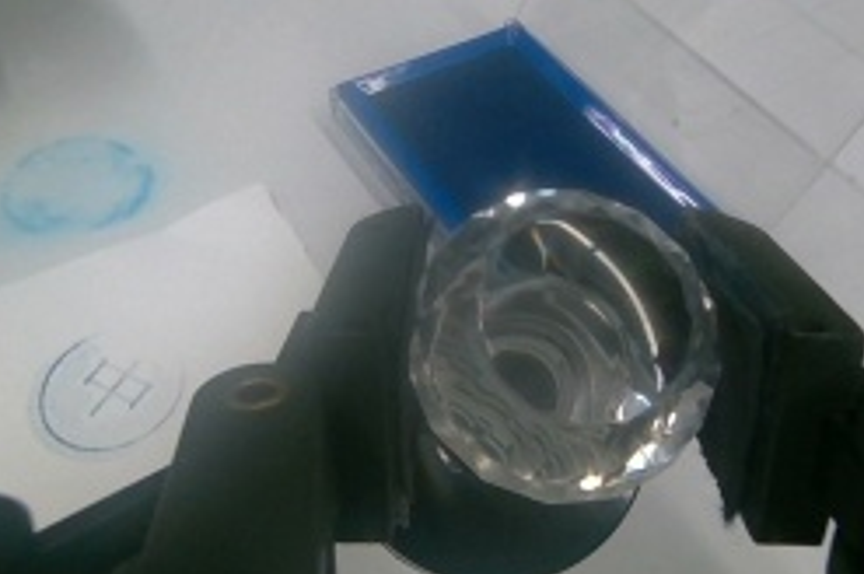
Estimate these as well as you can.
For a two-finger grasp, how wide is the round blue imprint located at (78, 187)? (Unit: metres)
roughly 0.048 metres
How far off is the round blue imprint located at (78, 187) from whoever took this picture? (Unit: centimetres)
I'd say 26.1 centimetres.
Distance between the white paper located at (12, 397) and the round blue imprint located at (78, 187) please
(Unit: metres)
Looks like 0.079 metres.
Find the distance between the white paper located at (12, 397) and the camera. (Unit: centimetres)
Looks like 21.3 centimetres.
